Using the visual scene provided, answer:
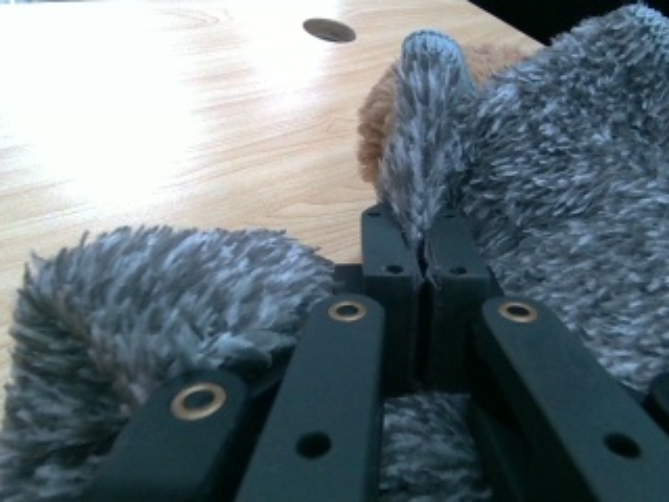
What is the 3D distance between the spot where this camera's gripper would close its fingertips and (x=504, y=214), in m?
0.044

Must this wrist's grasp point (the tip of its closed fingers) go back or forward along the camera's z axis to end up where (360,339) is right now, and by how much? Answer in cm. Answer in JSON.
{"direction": "back", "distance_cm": 3.6}

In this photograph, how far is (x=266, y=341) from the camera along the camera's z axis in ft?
0.280

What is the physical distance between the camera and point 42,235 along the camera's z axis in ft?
0.691

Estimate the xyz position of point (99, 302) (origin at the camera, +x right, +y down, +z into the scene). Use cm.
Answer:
(-4.6, 1.0, 9.4)

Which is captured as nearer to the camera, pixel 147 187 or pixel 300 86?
pixel 147 187

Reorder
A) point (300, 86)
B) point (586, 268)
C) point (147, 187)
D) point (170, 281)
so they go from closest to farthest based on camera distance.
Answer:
point (170, 281), point (586, 268), point (147, 187), point (300, 86)

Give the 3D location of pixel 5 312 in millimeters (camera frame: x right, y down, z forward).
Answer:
(-124, 23, 184)

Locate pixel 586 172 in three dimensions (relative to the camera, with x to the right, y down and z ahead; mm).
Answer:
(79, -25, 135)

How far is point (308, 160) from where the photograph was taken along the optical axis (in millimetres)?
278

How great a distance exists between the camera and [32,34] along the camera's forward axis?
32.2 cm

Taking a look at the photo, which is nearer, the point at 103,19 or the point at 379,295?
the point at 379,295

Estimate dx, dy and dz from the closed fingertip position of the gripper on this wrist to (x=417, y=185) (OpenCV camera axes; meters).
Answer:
(0.006, -0.012, 0.006)

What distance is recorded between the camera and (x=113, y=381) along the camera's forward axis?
9.2 cm

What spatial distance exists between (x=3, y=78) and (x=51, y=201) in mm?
115

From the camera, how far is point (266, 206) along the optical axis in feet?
0.804

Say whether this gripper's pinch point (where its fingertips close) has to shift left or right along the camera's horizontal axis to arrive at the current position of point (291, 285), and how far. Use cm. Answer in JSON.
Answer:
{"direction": "left", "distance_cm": 2.4}

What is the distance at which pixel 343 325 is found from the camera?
0.074 m

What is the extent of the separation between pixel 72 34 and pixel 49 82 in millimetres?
65

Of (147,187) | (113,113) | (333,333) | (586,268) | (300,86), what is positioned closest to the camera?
(333,333)

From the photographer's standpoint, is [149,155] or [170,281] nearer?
[170,281]

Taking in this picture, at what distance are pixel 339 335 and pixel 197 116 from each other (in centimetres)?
25.4

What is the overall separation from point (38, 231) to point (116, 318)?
150 millimetres

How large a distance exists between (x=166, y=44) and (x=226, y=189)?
16.4 centimetres

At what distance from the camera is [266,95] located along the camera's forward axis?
32.1 cm

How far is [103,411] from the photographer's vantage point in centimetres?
9.5
